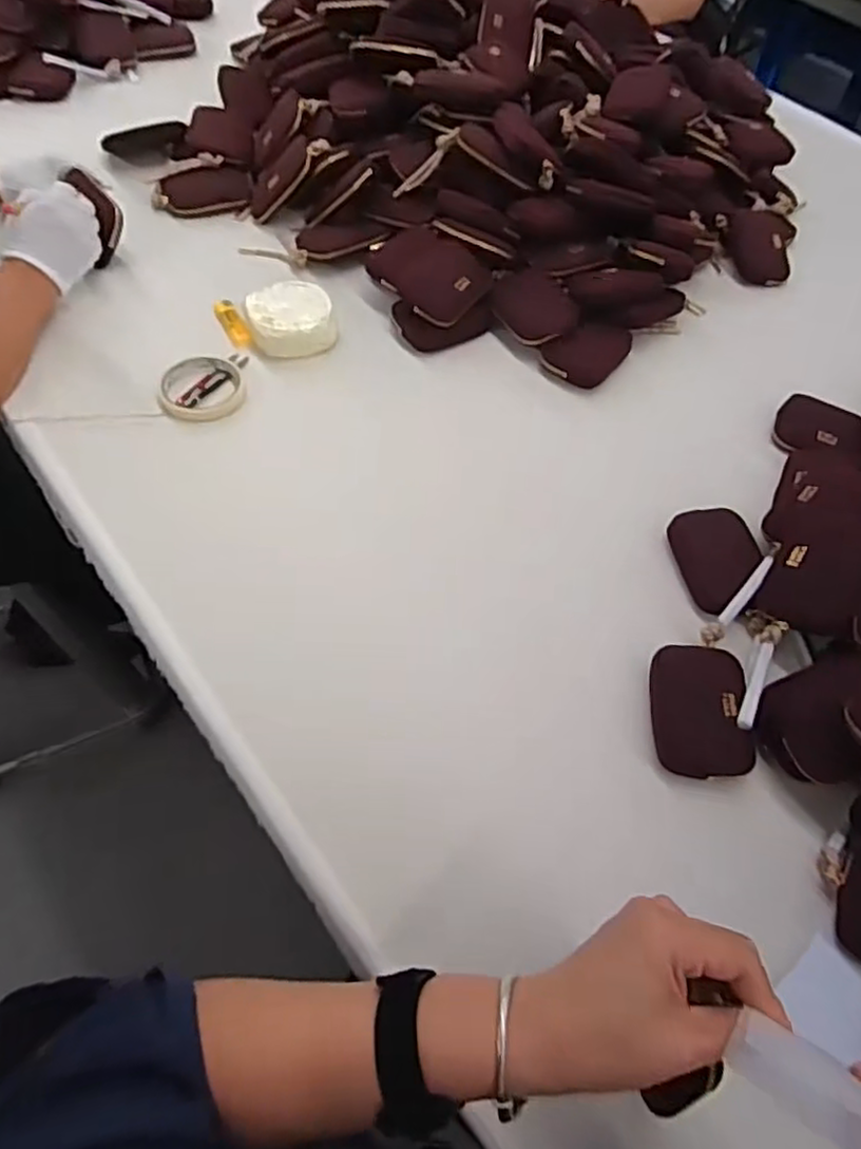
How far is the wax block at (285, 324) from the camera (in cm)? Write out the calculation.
Edge pixels: (245, 318), (335, 318)
True size ≈ 10.7 cm
Size in the image = 335 - 245 = 90 px
Focal length ≈ 700 px
Depth = focal length · true size / size in the image = 700 · 10.7 / 90 = 83.2 cm
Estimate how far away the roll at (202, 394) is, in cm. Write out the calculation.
Edge pixels: (159, 389), (244, 389)
True size ≈ 9.5 cm
Size in the image = 244 - 159 = 85 px
Depth = focal length · true size / size in the image = 700 · 9.5 / 85 = 78.2 cm
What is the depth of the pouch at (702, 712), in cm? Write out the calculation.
Edge pixels: (701, 645), (701, 780)
True size ≈ 11.6 cm
Size in the image = 780 - 645 = 135 px
Depth = focal length · true size / size in the image = 700 · 11.6 / 135 = 60.1 cm
